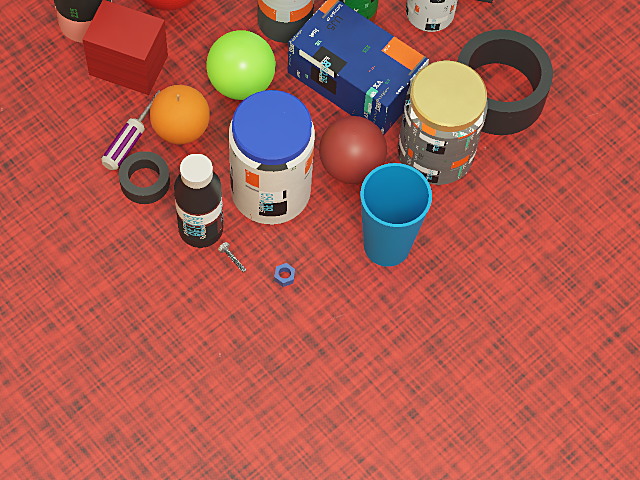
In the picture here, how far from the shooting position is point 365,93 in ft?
5.038

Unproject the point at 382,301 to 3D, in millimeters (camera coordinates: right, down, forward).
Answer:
(62, 61, 1504)

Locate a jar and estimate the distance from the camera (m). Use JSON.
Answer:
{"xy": [271, 156], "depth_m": 1.411}

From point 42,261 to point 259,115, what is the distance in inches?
10.67

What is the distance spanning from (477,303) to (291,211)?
0.677ft

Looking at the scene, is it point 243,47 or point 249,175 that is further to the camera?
point 243,47

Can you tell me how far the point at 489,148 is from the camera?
5.193 feet

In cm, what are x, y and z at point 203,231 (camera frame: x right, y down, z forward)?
(-11.4, -0.8, 148.8)

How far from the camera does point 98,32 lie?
5.067ft

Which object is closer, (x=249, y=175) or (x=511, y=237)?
(x=249, y=175)

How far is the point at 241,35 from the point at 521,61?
300 millimetres

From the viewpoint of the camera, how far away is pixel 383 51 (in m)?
1.556

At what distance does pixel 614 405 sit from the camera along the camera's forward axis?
1467 millimetres

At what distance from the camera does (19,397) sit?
144.8 cm

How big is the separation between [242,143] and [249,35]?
0.182 m

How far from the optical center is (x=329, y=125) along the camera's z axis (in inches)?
62.49

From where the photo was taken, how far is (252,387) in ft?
4.793

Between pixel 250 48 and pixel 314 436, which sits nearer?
pixel 314 436

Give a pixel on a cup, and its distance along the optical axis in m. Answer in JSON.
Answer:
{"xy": [393, 204], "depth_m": 1.501}
